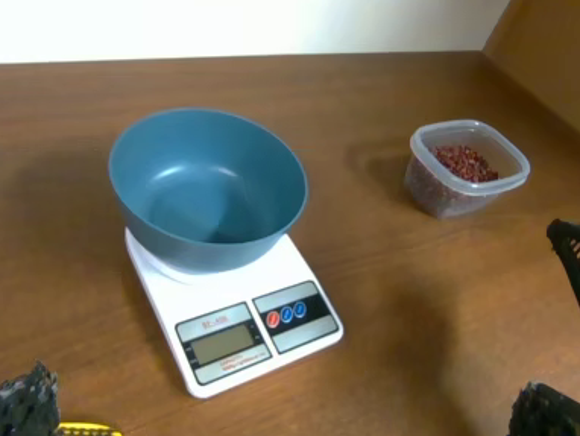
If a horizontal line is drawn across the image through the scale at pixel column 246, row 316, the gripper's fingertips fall below it.
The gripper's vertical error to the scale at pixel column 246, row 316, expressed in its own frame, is 184 mm down.
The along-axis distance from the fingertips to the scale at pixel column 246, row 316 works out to 283 mm.
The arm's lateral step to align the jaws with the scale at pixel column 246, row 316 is 40 mm to the left.
